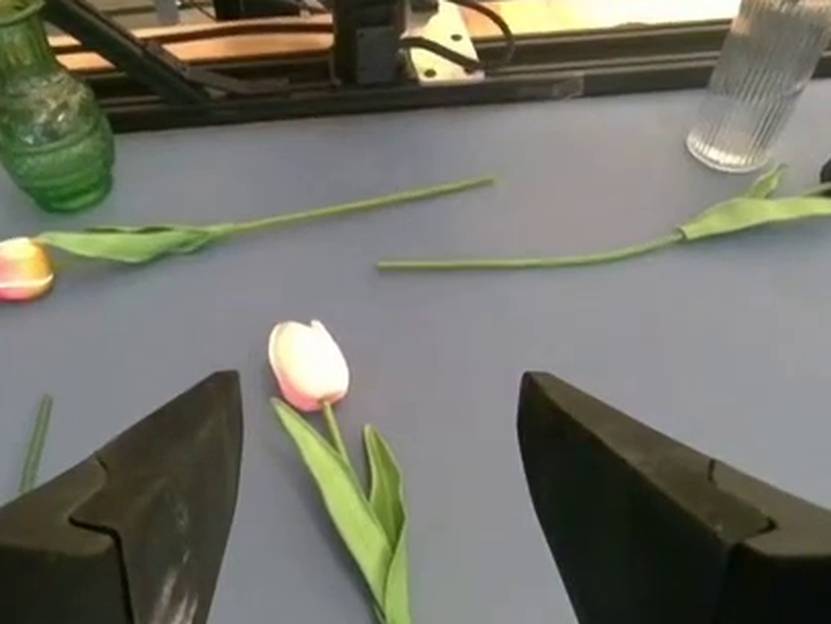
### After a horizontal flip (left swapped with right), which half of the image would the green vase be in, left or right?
right

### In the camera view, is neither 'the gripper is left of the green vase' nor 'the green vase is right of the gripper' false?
no

